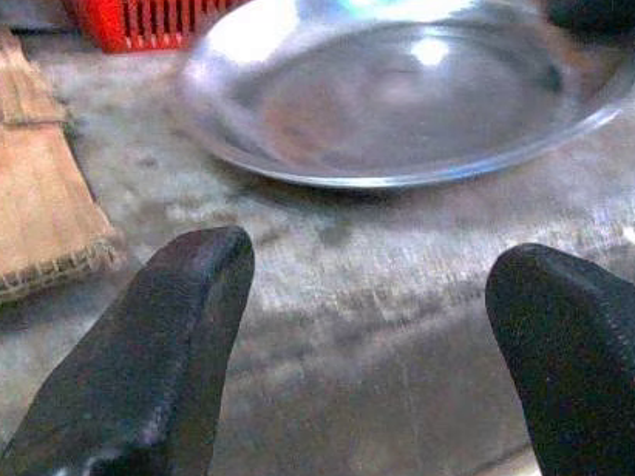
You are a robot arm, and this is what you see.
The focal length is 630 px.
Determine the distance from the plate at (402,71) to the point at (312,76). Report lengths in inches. 1.7 in
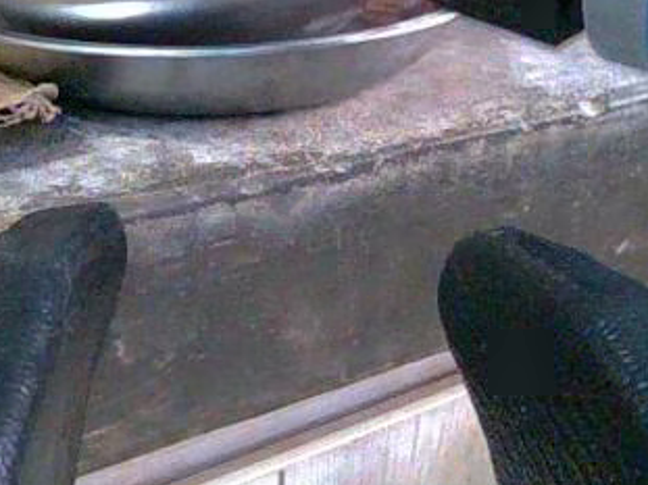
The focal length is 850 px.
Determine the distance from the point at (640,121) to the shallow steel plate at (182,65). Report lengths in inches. 5.8 in
